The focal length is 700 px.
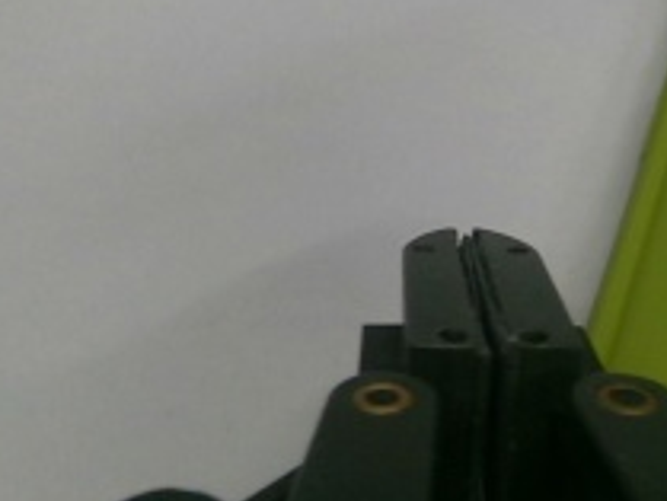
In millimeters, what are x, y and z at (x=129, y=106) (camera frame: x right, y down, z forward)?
(-45, -32, 158)

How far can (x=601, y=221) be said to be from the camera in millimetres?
133

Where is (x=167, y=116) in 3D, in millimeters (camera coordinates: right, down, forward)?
(-36, -30, 156)

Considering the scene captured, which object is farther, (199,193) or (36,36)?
(36,36)

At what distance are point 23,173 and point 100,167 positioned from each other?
0.017 metres

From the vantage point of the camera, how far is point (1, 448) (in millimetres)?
127

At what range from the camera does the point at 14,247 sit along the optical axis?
0.145 metres

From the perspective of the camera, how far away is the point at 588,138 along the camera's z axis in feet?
0.465

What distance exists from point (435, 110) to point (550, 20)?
3.7cm

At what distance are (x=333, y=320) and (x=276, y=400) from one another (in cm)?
1.8

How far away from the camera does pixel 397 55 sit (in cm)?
15.7

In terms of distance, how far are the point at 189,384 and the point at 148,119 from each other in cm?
6.2

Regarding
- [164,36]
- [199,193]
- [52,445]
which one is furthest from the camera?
[164,36]

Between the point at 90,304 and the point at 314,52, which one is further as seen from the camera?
the point at 314,52

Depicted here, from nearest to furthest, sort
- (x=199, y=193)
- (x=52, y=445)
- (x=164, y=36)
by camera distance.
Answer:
(x=52, y=445)
(x=199, y=193)
(x=164, y=36)

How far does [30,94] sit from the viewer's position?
0.535 feet

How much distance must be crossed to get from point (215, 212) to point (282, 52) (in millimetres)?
43

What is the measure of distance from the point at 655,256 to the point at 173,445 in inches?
3.76

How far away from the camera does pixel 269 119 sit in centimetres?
15.3

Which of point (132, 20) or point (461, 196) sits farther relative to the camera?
point (132, 20)

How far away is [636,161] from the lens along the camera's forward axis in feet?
0.454

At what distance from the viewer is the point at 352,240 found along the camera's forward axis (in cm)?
13.7

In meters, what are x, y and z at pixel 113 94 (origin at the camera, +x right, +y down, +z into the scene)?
(-0.049, -0.035, 0.161)
